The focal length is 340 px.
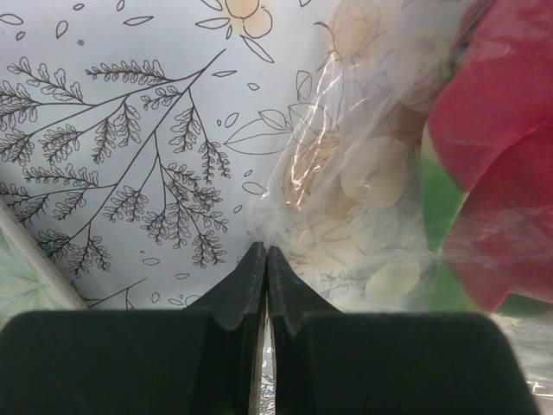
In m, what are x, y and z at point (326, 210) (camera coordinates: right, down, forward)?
(0.024, 0.000, 0.145)

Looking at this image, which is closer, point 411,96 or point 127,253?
point 411,96

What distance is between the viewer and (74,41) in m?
0.11

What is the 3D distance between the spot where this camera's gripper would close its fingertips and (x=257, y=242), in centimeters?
0.6

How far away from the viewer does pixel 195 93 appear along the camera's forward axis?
0.387 feet

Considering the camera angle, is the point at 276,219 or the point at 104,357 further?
the point at 276,219

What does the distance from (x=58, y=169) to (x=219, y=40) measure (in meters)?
0.08

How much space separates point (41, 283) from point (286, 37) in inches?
5.39

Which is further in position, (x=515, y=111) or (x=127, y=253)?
(x=127, y=253)

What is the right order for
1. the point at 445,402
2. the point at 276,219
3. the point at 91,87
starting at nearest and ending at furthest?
the point at 445,402
the point at 91,87
the point at 276,219

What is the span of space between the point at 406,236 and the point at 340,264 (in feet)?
0.11

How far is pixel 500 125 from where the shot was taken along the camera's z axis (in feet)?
0.29

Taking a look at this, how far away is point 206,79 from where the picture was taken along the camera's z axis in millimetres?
116

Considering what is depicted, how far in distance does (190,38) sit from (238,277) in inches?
3.08

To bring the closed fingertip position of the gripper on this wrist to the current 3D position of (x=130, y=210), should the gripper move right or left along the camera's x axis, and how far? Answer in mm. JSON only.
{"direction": "left", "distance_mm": 55}

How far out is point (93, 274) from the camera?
5.85 inches

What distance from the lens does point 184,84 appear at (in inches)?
4.58

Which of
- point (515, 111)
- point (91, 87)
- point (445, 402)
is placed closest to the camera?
point (445, 402)

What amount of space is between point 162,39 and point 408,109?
0.09m

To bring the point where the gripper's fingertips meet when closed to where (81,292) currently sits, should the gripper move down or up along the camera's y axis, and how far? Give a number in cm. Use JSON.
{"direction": "down", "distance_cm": 1.9}

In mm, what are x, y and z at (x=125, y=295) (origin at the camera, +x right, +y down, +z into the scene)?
(-67, 39, 156)

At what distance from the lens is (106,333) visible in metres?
0.03

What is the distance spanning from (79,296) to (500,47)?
0.18 m

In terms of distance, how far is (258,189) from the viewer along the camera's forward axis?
0.14 m

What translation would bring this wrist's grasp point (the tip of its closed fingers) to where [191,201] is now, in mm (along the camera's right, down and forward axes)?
(-30, -22, -12)

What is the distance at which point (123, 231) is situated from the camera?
0.14 meters

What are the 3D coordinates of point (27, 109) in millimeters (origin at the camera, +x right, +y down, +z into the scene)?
(-83, -35, 115)
